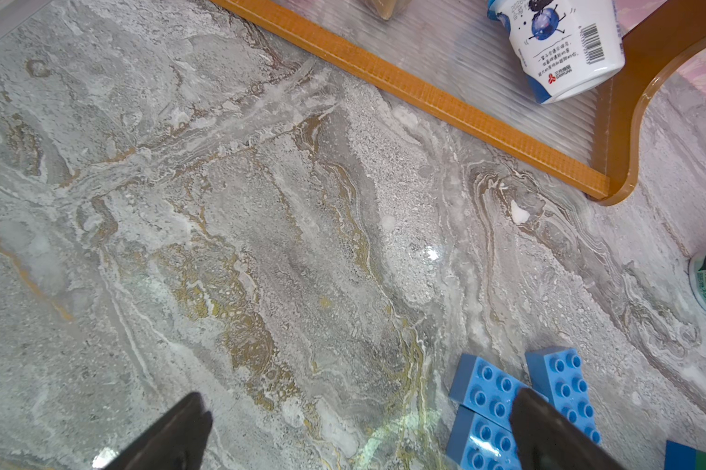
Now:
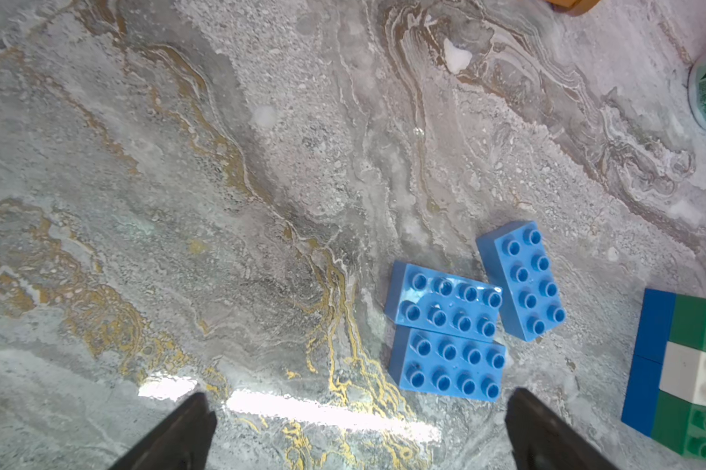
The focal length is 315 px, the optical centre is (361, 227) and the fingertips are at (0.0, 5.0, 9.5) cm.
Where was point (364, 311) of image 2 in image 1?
[433, 390]
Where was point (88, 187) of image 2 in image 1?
[267, 241]
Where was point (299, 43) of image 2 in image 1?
[418, 181]
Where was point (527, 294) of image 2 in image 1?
[569, 409]
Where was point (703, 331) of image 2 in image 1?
out of view
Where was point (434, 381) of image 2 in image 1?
[490, 467]
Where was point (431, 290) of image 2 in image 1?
[495, 383]
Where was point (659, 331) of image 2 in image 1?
out of view
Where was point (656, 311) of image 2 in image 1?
[679, 464]
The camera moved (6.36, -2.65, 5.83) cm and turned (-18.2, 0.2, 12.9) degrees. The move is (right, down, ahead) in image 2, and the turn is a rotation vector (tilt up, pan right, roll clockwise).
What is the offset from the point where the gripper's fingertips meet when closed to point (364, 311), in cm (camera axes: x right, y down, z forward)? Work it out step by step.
Match in image 1: (433, 390)
Lens distortion: small
With the camera's turn undone = (433, 390) rotated by (18.2, -0.2, -12.9) degrees = (446, 261)
Shift in x = 446 - 364 = 82 px
Pixels from centre = 446 - 361 = 85 px
Depth = (focal length * move right - pixels from centre * move ahead) / shift = (315 * 6.36 - 85 * 5.83) / 82 = (2003.4 - 495.55) / 82 = 1507.85 / 82 = 18.4 cm
Right of the camera ~ 0.2 cm
Down from the camera ~ 4.6 cm
From the fingertips = (right, down, depth) - fingertips = (0.2, 4.6, 18.4) - (0.0, 5.0, 9.5) = (0.2, -0.4, 8.9) cm
Between the fingers? no
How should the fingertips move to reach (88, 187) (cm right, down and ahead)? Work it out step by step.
Match in image 1: (267, 241)
Lens distortion: small
With the camera's turn undone = (267, 241) rotated by (18.2, -0.2, -12.9) degrees = (257, 161)
Shift in x = 257 - 88 = 169 px
Pixels from centre = 257 - 361 = -104 px
Depth = (focal length * move right - pixels from centre * move ahead) / shift = (315 * 6.36 - (-104) * 5.83) / 169 = (2003.4 - (-606.32)) / 169 = 2609.72 / 169 = 15.4 cm
Right of the camera ~ -13.4 cm
Down from the camera ~ -1.8 cm
From the fingertips = (right, down, depth) - fingertips = (-13.4, -1.8, 15.4) - (0.0, 5.0, 9.5) = (-13.4, -6.8, 5.9) cm
Between the fingers? no
